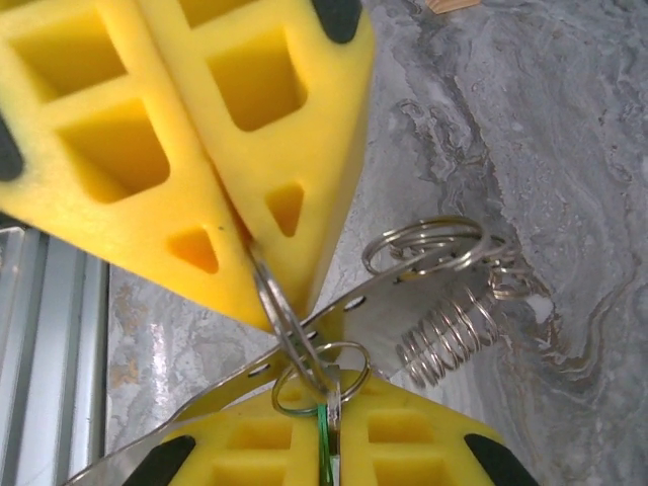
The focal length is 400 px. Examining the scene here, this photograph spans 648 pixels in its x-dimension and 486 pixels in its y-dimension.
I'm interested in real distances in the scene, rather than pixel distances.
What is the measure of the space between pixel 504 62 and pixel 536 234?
0.711ft

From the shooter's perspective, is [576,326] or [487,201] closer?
[576,326]

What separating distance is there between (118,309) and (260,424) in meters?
0.242

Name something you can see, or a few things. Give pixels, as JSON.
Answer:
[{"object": "coil spring", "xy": [447, 335]}, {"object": "keyring", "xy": [269, 289]}]

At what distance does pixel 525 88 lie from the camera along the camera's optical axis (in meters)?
0.393

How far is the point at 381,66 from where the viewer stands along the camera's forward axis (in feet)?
1.350

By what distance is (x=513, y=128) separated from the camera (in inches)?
14.35

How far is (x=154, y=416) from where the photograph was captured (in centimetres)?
23.8

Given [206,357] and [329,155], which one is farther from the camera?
[206,357]

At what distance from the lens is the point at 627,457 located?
0.742 ft

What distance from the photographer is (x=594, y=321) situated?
10.55 inches

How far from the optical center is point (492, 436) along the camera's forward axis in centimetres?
6.3

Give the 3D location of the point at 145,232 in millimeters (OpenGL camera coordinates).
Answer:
(-22, 1, -48)

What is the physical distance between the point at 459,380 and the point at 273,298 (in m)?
0.231

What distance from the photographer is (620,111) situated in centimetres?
37.5

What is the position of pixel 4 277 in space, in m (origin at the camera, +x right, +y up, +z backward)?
(-0.235, -0.025, -0.287)

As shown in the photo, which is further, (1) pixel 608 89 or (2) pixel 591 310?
(1) pixel 608 89

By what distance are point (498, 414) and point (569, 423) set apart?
1.65 inches
